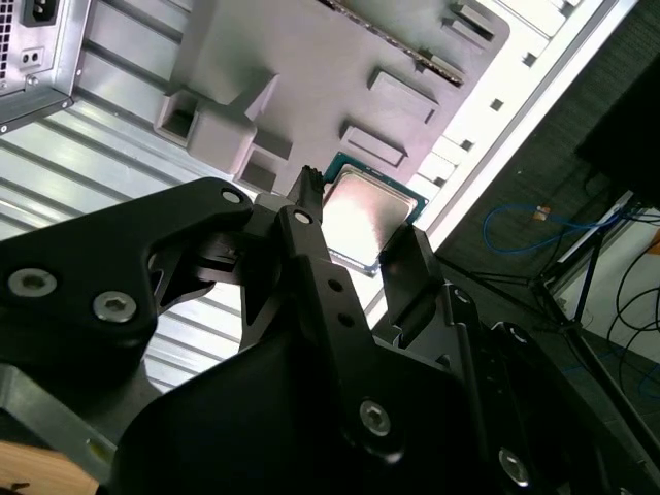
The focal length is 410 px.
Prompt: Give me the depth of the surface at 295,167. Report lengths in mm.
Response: 365 millimetres

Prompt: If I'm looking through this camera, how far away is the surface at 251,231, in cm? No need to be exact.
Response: 11 centimetres

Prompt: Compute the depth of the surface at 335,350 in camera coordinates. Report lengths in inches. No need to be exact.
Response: 3 inches

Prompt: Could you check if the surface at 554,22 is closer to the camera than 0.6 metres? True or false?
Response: true

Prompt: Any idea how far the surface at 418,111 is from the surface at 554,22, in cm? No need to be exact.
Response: 12 centimetres

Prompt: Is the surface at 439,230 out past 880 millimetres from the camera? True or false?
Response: false

